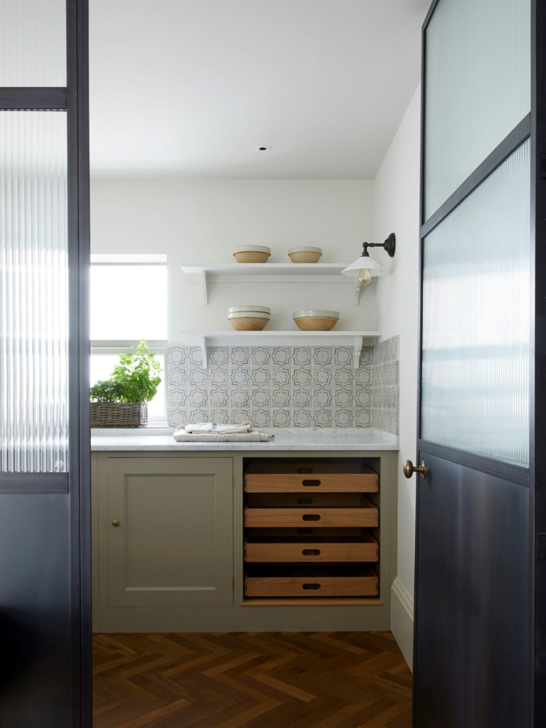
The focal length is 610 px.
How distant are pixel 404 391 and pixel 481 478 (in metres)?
1.44

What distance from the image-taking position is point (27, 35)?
1524 mm

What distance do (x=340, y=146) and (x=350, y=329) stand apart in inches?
41.4

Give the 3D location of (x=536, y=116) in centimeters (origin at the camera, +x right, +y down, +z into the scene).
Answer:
(47, -44, 108)

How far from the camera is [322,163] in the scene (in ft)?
11.1

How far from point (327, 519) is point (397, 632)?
1.91 ft

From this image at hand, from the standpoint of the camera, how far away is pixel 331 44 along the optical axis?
7.36ft

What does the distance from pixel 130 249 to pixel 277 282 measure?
90cm

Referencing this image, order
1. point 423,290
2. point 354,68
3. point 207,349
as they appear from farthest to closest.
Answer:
point 207,349
point 354,68
point 423,290

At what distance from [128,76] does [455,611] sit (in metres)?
2.28

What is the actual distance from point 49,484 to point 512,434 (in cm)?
109

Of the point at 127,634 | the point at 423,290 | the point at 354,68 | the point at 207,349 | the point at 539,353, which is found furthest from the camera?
the point at 207,349

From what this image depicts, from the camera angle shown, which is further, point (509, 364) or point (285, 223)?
point (285, 223)

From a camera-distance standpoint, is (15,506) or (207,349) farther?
(207,349)

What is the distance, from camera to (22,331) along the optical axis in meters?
1.53

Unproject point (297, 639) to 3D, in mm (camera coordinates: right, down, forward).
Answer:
(113, 1271, 2803)

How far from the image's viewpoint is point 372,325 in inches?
143

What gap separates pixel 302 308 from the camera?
12.0ft

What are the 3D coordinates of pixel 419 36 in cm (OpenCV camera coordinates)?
(53, -118, 219)

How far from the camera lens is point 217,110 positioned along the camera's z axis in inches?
109

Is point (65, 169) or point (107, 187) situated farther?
point (107, 187)

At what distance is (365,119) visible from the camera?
112 inches

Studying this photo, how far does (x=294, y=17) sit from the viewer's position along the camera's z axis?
2.09m
